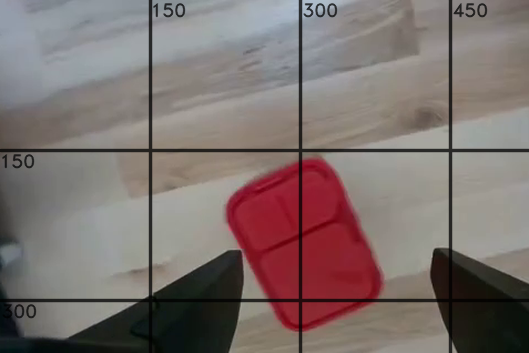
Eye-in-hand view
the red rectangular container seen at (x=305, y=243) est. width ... 0.05 m
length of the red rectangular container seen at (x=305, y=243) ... 0.07 m
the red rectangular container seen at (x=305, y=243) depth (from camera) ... 0.14 m
